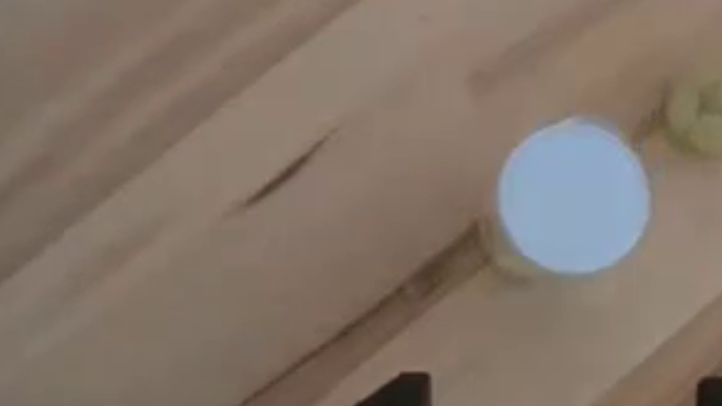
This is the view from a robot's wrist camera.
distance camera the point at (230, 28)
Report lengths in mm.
I'd estimate 195 millimetres.
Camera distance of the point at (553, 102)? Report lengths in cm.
The camera is 18.8 centimetres from the point at (553, 102).
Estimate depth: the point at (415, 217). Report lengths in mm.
Close to 188 millimetres.
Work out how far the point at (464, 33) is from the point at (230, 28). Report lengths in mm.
Estimated: 53 millimetres.
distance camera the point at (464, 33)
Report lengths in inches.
Estimated at 7.5 inches.
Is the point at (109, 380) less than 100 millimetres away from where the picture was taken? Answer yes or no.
no
